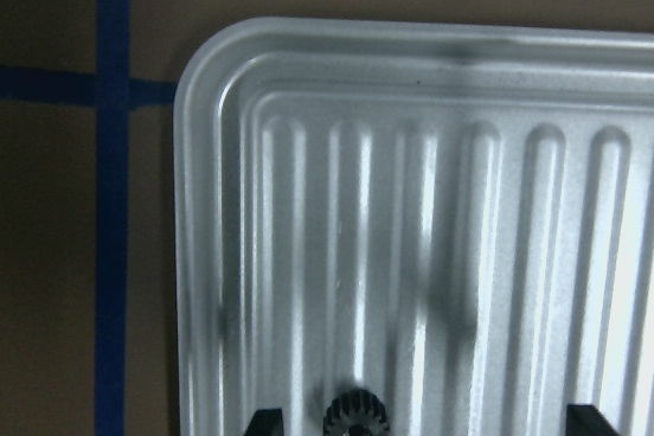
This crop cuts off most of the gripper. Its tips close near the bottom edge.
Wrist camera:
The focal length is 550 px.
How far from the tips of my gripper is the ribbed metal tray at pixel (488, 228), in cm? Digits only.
6.5
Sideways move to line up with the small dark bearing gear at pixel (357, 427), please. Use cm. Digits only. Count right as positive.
-2.0
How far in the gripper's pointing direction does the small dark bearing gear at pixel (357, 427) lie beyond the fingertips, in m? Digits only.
0.018
